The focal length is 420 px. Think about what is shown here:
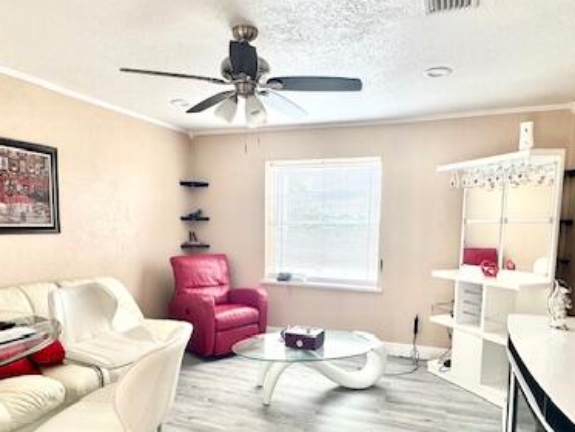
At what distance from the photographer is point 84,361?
2.64 meters

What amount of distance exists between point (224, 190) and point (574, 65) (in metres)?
3.64

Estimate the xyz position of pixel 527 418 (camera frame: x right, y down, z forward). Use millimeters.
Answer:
(1186, 1002, 1896)

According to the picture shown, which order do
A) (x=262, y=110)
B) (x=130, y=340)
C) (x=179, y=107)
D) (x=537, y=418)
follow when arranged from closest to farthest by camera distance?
(x=537, y=418) < (x=262, y=110) < (x=130, y=340) < (x=179, y=107)

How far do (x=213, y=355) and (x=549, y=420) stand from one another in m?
3.25

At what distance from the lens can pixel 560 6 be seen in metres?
2.22

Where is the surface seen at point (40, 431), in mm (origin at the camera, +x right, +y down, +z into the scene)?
(-848, 743, 1361)

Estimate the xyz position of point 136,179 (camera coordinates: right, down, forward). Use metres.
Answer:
(-1.60, -0.35, 4.55)

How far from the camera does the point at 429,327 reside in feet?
13.9

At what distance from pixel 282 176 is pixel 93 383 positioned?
3.10 m

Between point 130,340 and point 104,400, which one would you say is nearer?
point 104,400

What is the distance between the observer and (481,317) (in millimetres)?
3277

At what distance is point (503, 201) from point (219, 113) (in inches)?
99.3

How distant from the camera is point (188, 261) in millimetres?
4578

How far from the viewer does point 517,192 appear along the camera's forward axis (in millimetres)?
3640

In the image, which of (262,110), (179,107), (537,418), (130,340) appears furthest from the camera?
(179,107)

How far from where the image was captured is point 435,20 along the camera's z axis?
7.83 ft

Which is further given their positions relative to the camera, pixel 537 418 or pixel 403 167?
pixel 403 167

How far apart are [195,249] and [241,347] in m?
2.48

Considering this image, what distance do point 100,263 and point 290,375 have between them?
214cm

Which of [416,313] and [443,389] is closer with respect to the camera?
[443,389]

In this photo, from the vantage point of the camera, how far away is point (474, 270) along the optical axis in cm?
368

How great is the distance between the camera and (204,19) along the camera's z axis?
8.02ft
